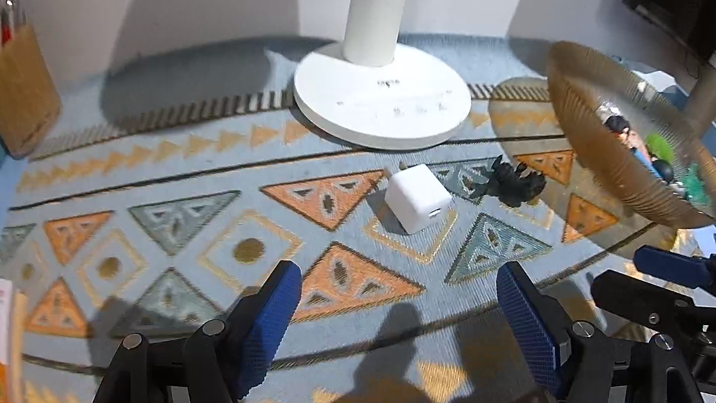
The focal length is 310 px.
Hit the black toy animal sideways toward the nearest side edge of the frame. Which way is that, left or right? Return JSON. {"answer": "right"}
If an object at the centre and the black toy animal were listed from left to right, would the black toy animal be listed after or before the centre object? Return JSON. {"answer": "after"}
